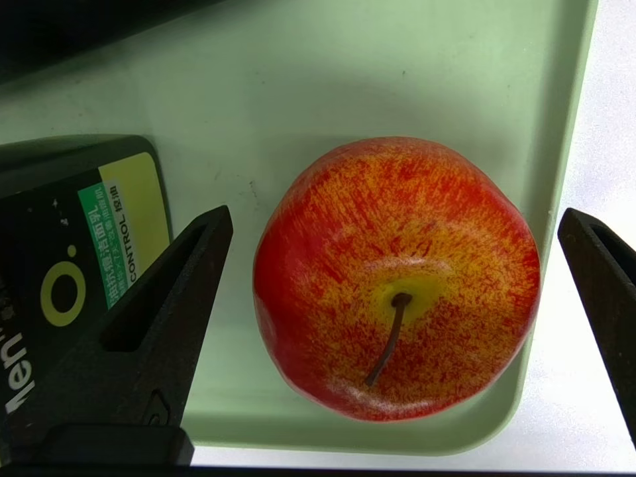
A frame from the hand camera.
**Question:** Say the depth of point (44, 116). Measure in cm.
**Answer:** 16.5 centimeters.

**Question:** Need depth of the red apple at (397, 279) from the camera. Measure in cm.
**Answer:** 9.9 centimeters.

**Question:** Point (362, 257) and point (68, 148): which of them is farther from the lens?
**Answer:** Point (68, 148).

